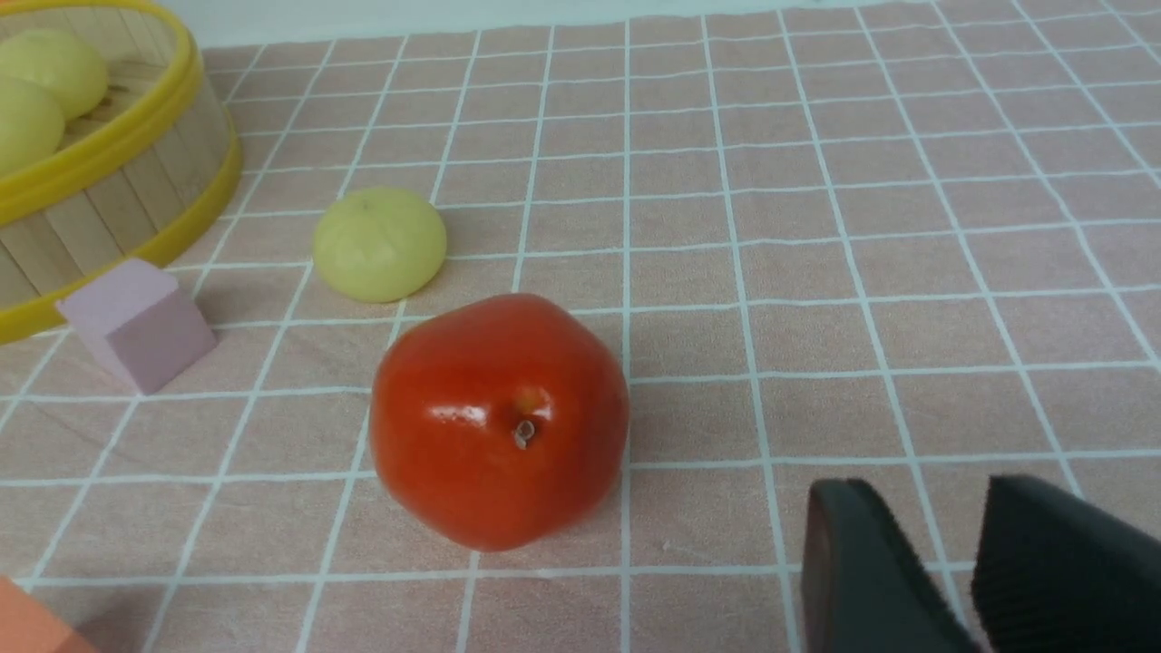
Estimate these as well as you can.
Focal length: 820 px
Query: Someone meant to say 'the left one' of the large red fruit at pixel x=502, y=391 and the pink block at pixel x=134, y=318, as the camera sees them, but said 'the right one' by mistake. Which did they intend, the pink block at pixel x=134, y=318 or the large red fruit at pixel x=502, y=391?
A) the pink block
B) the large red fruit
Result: A
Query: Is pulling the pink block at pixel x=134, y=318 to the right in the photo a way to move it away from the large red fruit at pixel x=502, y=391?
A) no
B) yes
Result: A
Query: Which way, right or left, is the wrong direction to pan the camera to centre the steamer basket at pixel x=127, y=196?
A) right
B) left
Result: A
